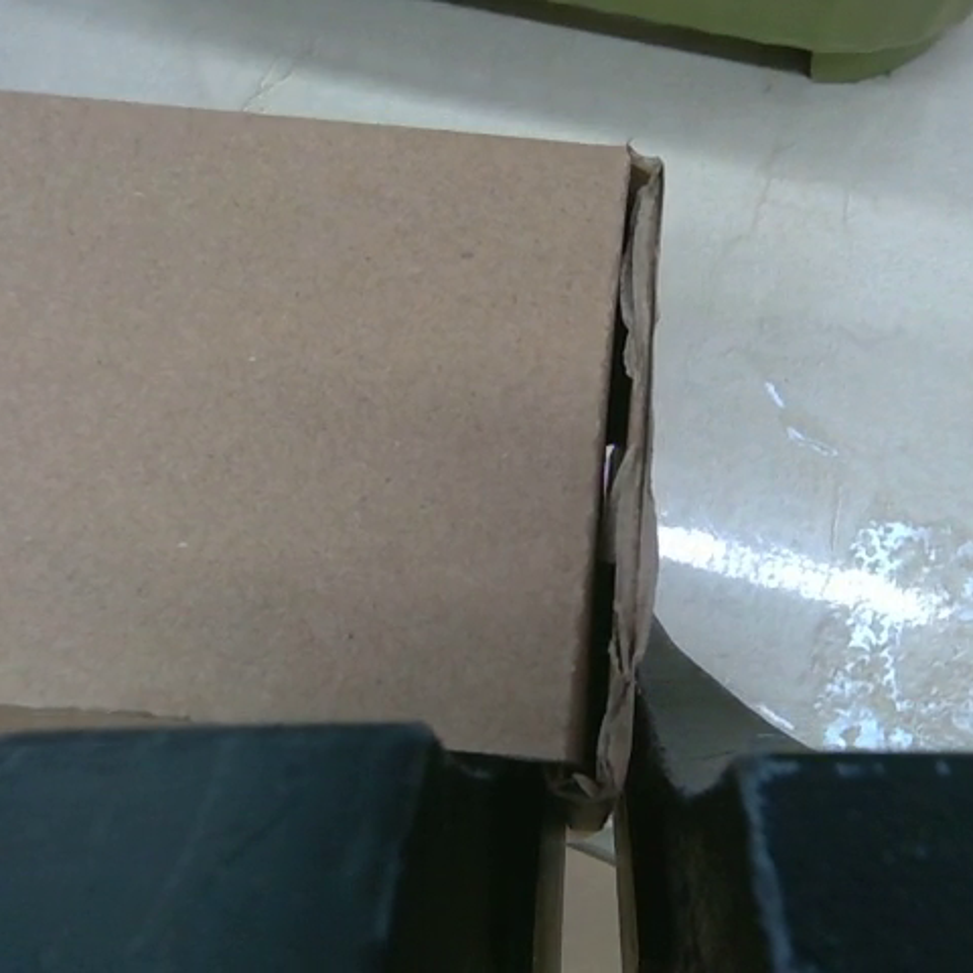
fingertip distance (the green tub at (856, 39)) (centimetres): 19.4
